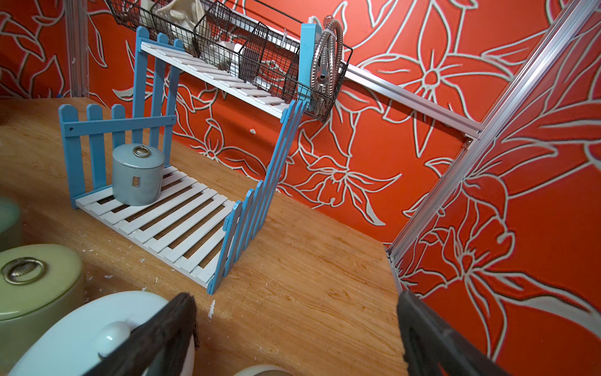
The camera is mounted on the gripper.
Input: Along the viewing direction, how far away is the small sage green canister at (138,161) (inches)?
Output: Maybe 14.7 inches.
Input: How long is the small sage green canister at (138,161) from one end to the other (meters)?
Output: I'd say 0.110 meters.
